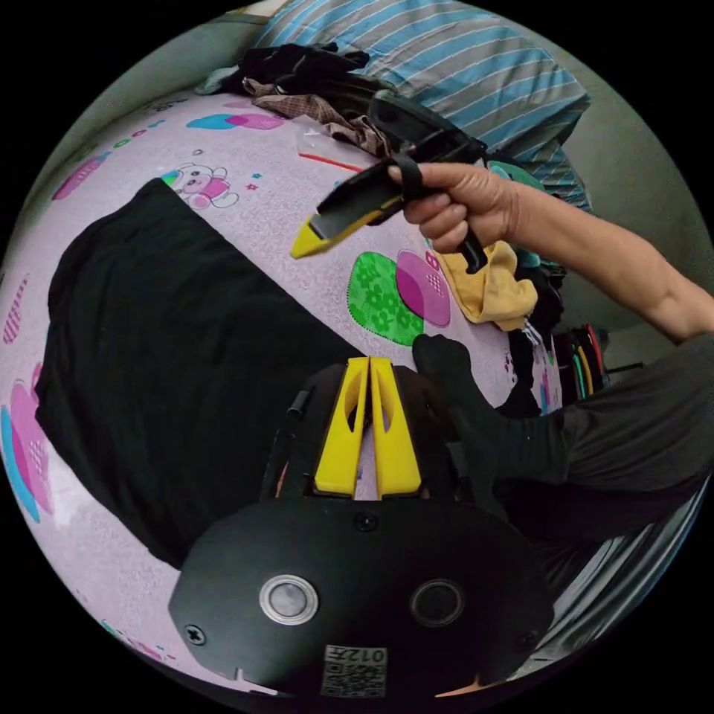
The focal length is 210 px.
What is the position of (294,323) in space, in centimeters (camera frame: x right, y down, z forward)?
(-6.8, -4.3, 21.6)

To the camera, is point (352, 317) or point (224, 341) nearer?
point (224, 341)

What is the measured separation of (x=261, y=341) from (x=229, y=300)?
0.055m

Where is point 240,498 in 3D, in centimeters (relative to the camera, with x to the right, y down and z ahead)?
(-11.2, 12.9, 15.5)

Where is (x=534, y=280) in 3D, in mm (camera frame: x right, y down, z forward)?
(657, -310, 575)

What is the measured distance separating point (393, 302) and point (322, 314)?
0.411 feet

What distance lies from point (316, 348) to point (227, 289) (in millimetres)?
115

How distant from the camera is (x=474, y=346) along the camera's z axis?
0.421 meters

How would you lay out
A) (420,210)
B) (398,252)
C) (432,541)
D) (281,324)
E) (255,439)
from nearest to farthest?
1. (432,541)
2. (420,210)
3. (255,439)
4. (281,324)
5. (398,252)

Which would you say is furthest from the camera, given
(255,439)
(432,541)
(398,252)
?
(398,252)

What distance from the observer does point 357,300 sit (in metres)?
0.288

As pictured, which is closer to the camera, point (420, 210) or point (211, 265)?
point (420, 210)

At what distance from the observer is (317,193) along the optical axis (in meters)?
0.305

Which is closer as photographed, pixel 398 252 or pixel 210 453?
pixel 210 453

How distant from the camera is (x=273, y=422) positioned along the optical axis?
18.9 centimetres

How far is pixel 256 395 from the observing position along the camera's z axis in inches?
7.30

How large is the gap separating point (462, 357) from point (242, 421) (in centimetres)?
32.3

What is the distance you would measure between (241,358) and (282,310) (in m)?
0.067

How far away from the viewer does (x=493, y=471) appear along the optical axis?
0.208 metres

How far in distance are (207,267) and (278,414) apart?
0.174m

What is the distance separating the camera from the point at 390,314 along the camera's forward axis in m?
0.312

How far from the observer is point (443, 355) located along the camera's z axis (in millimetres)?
303

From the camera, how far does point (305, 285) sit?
25.3cm
